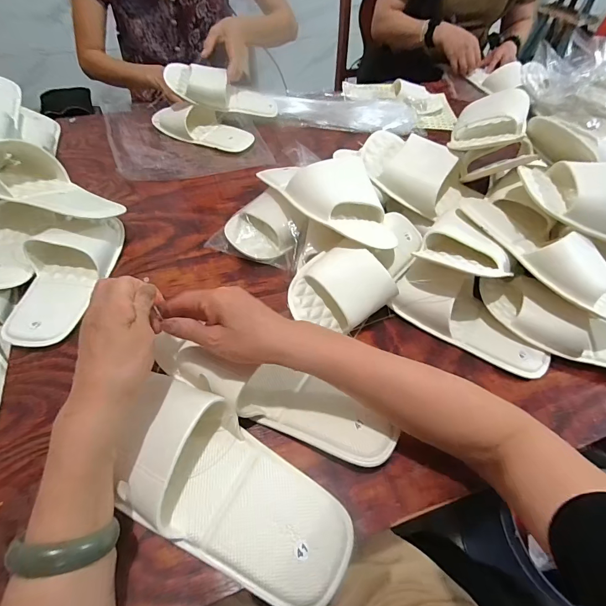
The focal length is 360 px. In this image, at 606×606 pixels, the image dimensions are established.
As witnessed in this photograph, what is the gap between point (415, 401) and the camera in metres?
0.304

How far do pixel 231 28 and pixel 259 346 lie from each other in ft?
2.503

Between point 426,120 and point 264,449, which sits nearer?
point 264,449

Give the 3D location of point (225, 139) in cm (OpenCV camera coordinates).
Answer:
(-15.9, -33.4, 72.2)

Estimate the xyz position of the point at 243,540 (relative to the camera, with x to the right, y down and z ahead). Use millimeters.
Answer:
(-50, 200, 304)

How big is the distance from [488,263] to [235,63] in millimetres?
647

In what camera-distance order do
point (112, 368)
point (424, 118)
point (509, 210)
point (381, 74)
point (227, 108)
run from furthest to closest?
point (381, 74)
point (424, 118)
point (227, 108)
point (509, 210)
point (112, 368)

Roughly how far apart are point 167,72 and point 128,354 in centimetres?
65.7

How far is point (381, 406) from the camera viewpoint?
1.020 ft

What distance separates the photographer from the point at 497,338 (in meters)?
0.444

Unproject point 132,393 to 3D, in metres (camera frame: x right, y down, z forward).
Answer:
(-0.132, 0.070, 0.275)

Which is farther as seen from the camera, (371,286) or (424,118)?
(424,118)

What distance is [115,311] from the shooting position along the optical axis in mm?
285

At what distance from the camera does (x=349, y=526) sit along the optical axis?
0.314m

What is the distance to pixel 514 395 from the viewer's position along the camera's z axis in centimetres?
41.0

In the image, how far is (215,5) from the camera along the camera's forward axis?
0.883 meters

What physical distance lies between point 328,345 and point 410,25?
1.151 m

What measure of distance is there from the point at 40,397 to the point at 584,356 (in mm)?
624

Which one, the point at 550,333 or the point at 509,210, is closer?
the point at 550,333

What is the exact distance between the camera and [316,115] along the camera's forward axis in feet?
2.615

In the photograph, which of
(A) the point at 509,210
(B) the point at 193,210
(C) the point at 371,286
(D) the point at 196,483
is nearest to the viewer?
(D) the point at 196,483

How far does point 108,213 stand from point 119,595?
0.425 meters

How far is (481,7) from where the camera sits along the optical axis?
42.19 inches
